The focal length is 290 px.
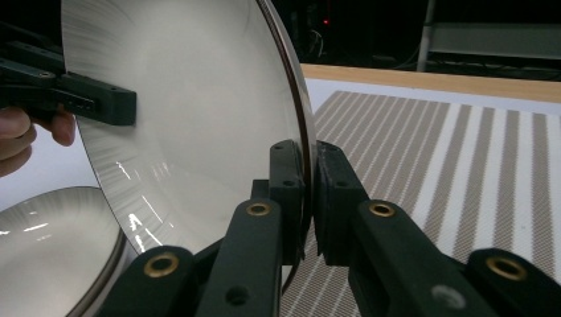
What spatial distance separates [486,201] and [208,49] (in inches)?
9.45

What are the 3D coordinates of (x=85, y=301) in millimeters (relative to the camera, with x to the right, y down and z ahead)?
(-132, 98, 194)

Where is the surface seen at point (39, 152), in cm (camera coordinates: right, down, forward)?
(-36.2, -0.9, 42.8)

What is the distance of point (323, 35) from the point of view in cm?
189.4

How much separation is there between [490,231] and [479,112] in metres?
0.169

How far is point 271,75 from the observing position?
0.114 metres

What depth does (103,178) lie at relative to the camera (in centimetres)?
19.2

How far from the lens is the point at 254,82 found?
125 mm

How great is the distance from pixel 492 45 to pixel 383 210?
5.488 ft

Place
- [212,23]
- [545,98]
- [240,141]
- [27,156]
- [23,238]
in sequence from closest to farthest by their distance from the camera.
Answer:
1. [212,23]
2. [240,141]
3. [27,156]
4. [23,238]
5. [545,98]

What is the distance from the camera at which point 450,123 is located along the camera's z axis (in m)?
0.317

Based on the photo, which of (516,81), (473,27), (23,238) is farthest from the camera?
(473,27)

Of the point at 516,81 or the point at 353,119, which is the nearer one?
the point at 353,119

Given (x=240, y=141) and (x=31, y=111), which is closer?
(x=240, y=141)

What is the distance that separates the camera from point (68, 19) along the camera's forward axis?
161 mm

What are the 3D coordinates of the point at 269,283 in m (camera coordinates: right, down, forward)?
(-0.002, 0.021, 0.049)

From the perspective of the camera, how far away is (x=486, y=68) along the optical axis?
1.416m

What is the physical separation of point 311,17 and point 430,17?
0.736 meters

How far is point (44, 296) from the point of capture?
23.4cm

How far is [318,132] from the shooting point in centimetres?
35.1

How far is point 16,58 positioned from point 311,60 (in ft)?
6.248

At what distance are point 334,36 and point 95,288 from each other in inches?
75.03

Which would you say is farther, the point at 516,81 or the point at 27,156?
the point at 516,81
